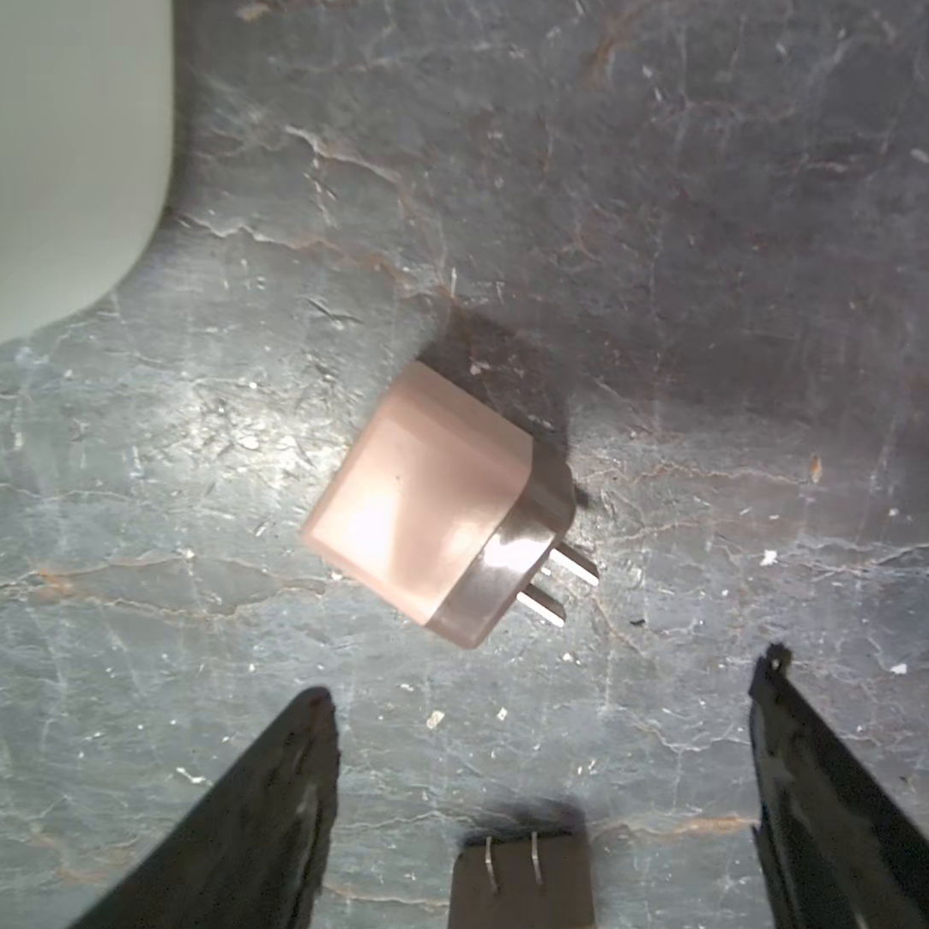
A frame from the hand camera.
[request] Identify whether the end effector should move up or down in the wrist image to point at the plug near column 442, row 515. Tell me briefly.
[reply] The answer is up.
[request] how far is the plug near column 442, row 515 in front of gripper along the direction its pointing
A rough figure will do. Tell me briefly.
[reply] Approximately 0.03 m.
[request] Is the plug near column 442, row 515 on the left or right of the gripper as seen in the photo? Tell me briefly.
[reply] It's left for the plug near column 442, row 515.
